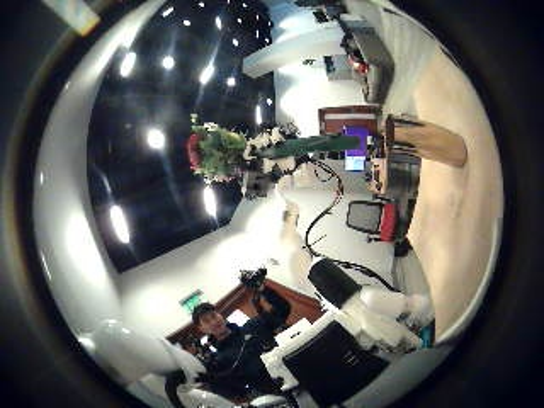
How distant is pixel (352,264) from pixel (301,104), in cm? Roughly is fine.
It comes to 429 centimetres.
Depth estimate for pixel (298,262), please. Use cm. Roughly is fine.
Roughly 42 centimetres.
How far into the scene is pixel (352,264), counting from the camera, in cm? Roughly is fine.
Looks like 45 centimetres.
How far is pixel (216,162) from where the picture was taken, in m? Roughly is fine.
That's 0.35 metres.
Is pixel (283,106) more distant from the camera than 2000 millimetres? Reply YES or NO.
YES
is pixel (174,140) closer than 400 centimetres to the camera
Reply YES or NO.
YES
